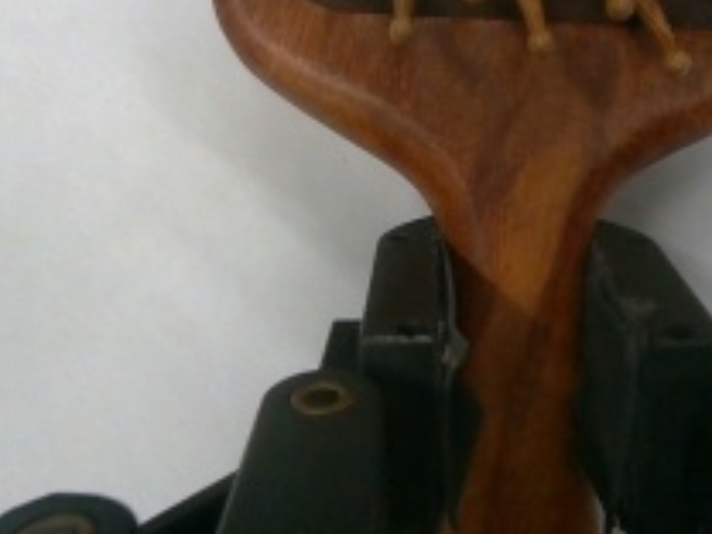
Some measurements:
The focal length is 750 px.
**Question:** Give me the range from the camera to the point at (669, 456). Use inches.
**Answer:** 2.7

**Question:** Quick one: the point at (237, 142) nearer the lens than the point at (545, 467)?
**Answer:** Nope

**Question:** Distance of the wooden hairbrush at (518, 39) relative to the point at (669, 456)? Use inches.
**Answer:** 1.8

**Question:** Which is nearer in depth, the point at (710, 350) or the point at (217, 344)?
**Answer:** point at (710, 350)

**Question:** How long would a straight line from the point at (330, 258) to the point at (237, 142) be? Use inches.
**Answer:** 1.0

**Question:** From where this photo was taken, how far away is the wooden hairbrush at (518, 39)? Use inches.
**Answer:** 3.2

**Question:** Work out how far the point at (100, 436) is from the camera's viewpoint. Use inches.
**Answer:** 5.0

